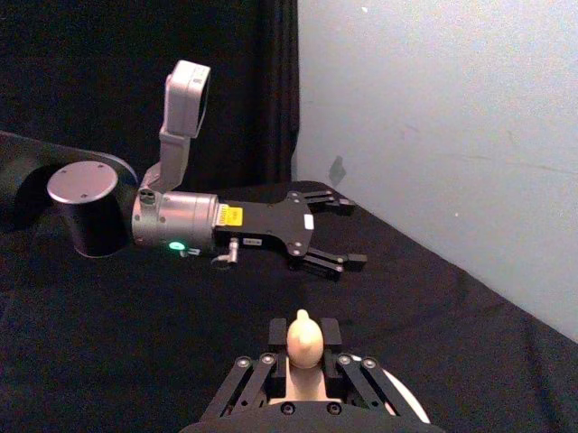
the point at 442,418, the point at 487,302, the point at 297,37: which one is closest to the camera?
the point at 442,418

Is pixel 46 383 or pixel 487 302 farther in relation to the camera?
pixel 487 302

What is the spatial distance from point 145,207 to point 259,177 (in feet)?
2.298

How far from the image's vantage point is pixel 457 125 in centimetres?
50.7

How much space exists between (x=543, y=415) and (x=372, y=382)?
29.6 centimetres

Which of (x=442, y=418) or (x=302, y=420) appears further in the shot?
(x=442, y=418)

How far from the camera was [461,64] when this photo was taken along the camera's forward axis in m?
0.486

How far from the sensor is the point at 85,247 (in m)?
0.333

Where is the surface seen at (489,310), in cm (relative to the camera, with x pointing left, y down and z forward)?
(-25.4, 11.8, 44.2)

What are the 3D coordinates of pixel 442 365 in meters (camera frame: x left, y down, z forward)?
(-0.160, 0.153, 0.362)

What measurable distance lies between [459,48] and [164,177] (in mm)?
436

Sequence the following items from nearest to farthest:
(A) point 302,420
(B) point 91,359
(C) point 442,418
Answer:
(A) point 302,420
(C) point 442,418
(B) point 91,359

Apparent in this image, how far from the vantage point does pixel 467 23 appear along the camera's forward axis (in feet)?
1.537

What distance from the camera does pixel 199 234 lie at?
1.098 feet

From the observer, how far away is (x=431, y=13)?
1.694ft

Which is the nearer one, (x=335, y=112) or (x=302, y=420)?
(x=302, y=420)

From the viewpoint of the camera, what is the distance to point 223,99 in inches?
35.73

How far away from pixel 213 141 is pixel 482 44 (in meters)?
0.657

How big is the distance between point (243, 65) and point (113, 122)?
0.345 meters

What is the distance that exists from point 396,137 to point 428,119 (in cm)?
7.6

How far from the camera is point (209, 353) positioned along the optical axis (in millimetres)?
365

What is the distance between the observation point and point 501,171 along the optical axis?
1.497ft

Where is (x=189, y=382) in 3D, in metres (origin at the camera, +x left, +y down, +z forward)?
(0.091, 0.155, 0.330)
